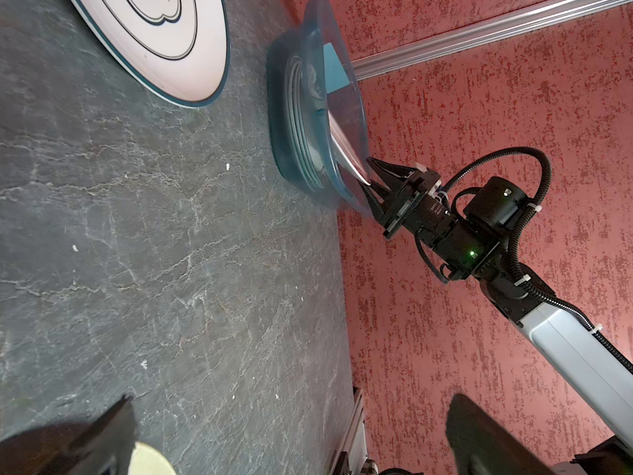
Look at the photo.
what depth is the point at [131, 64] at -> Maybe 18.3 cm.
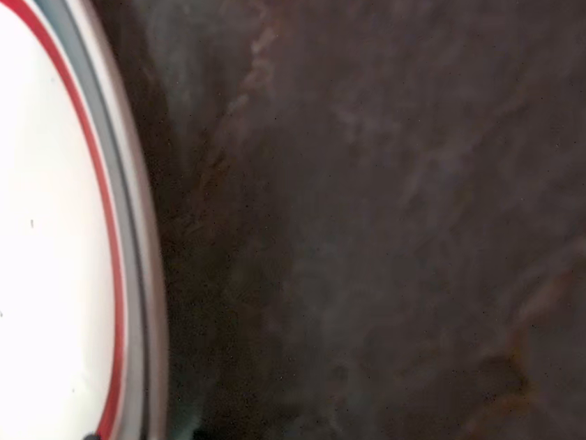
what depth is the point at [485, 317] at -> Maybe 6.8 cm.
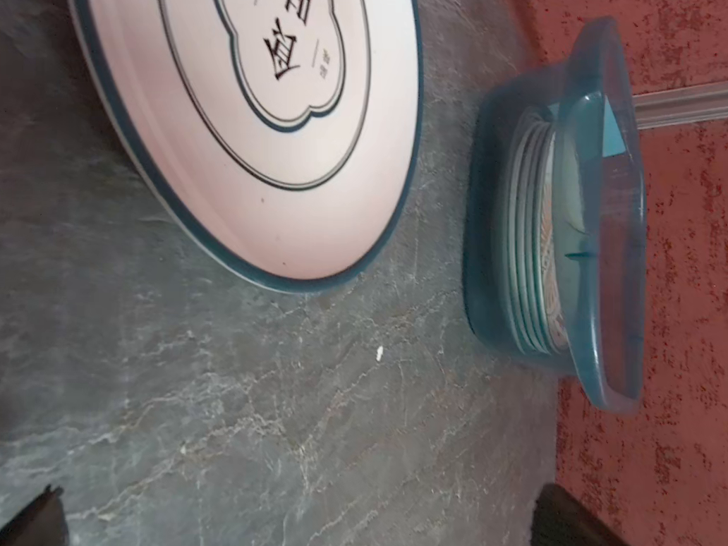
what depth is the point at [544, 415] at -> Maybe 57.5 cm.
